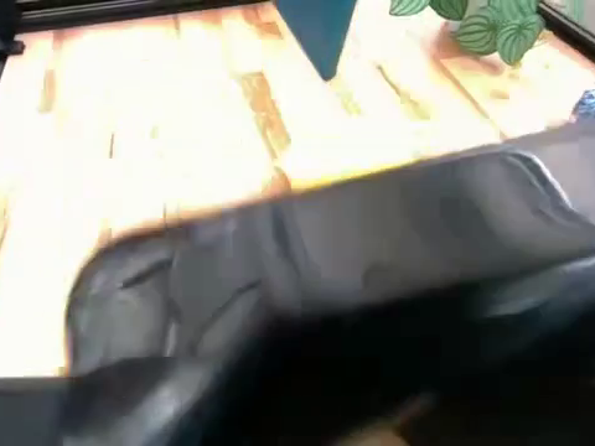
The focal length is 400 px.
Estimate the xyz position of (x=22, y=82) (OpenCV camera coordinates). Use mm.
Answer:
(-338, -173, 495)

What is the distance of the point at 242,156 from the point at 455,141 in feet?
0.72

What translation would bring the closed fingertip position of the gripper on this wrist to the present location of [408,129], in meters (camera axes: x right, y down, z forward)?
(0.107, -0.119, 0.320)

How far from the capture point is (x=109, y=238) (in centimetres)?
34.0

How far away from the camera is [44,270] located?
1.051ft

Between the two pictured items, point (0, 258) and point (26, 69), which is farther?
point (26, 69)

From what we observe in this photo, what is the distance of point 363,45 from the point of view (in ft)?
1.78

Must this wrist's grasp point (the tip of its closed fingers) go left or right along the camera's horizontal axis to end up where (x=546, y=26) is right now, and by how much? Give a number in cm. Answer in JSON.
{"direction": "right", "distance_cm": 33.7}

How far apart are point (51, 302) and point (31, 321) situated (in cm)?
1.8

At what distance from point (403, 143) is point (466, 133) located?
7.2 centimetres

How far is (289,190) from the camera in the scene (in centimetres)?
37.3

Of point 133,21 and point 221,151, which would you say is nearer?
point 221,151

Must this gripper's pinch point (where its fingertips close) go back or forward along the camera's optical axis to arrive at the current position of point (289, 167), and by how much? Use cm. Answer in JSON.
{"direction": "forward", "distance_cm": 28.4}

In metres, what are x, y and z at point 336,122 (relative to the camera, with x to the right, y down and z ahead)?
(0.042, -0.109, 0.437)

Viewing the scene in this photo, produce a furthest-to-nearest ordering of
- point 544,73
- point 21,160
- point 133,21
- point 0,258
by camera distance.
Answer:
point 133,21 → point 544,73 → point 21,160 → point 0,258

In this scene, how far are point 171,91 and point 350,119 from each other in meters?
0.21

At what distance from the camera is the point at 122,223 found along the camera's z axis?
35.0 cm

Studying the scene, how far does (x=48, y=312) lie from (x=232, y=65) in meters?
0.36

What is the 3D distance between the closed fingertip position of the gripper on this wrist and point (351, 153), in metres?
0.31

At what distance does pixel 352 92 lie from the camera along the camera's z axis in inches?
18.62

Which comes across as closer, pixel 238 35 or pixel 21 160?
pixel 21 160

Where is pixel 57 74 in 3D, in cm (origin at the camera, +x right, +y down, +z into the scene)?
(-30.0, -18.6, 50.4)

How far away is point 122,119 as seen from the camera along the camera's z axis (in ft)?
1.46

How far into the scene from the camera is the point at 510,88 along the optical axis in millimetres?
475

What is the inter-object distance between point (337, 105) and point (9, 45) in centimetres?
45.6

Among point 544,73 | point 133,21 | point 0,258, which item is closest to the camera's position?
point 0,258

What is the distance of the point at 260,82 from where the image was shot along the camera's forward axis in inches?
19.21
